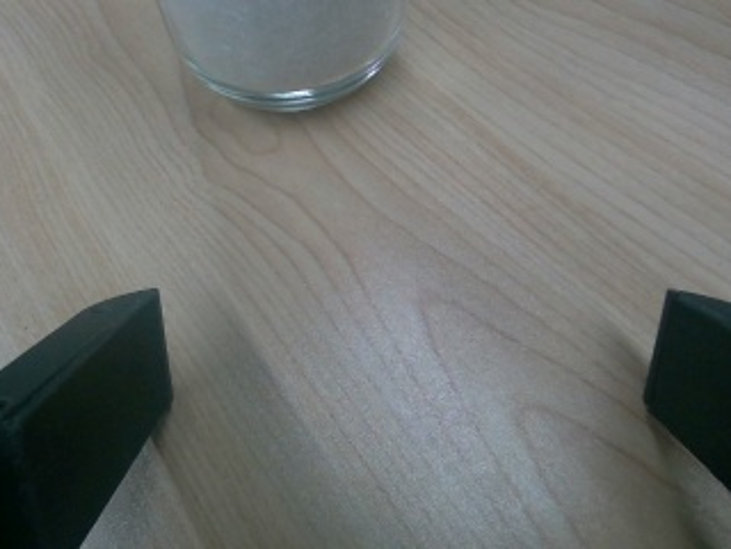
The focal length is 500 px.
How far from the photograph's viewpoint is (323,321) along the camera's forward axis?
9.4cm

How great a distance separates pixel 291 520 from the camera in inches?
3.07

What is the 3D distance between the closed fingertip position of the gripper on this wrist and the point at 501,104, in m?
0.054

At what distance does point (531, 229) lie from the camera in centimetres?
10.4

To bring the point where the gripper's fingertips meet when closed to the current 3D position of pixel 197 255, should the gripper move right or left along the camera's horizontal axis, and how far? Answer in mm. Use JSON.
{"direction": "left", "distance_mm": 42}

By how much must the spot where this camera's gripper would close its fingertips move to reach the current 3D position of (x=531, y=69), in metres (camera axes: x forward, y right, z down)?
(0.012, 0.034, -0.058)

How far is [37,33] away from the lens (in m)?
0.129

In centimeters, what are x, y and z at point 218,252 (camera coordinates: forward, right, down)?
(10.0, -3.0, -0.4)

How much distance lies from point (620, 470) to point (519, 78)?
9.1cm

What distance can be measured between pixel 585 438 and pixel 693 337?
1.01 inches

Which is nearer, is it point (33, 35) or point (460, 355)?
point (460, 355)

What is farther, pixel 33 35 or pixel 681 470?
pixel 33 35

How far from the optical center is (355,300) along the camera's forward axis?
9.6cm

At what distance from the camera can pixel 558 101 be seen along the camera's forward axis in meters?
0.120

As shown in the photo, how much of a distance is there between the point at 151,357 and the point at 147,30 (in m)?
0.101

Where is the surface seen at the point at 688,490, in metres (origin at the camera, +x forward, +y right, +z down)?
(0.082, 0.053, 0.036)

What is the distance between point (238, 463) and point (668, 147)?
0.113 meters

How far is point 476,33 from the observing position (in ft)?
0.427

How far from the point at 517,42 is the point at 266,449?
0.378ft

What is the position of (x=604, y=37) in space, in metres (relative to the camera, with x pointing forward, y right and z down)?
(0.130, 0.063, -0.062)

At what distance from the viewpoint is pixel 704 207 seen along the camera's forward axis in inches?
4.21

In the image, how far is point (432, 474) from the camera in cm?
8.2

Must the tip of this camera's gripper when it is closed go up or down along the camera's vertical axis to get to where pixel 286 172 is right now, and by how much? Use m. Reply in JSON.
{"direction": "up", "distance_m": 0.029}

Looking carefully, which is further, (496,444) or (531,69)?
(531,69)

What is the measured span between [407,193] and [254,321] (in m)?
0.043
